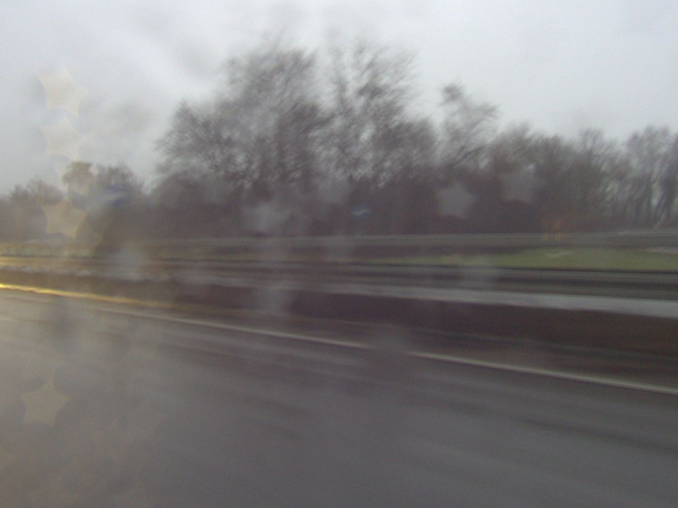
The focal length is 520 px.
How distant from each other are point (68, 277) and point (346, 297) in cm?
1118

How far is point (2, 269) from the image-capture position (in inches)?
742

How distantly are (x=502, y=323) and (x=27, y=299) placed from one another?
11614 millimetres

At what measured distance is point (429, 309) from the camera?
862 cm

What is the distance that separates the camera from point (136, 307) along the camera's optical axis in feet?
37.9

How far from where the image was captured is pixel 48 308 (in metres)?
11.3

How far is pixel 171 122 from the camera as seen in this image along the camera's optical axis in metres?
2.80

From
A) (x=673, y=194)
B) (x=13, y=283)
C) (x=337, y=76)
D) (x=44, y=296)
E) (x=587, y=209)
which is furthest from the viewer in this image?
(x=13, y=283)

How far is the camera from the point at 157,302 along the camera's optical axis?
1128 centimetres

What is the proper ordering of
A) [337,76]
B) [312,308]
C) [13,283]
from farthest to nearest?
[13,283]
[312,308]
[337,76]

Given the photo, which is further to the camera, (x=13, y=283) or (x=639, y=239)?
(x=13, y=283)

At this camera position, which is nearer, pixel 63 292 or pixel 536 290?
pixel 536 290

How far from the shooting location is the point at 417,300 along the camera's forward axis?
30.6ft

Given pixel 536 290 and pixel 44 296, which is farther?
pixel 44 296

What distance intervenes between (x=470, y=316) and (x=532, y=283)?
100cm

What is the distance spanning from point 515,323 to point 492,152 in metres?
2.54

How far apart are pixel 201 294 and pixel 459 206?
242 inches

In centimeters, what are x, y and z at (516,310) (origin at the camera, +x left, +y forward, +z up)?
(-261, 792, -81)

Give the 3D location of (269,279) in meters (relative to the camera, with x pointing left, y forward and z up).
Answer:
(1.43, 10.52, -0.49)

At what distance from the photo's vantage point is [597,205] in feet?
24.0

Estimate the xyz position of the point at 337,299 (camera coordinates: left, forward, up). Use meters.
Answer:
(0.04, 9.87, -0.84)

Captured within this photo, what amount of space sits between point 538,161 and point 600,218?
1.10 meters

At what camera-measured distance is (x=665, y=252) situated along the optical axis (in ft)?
22.8
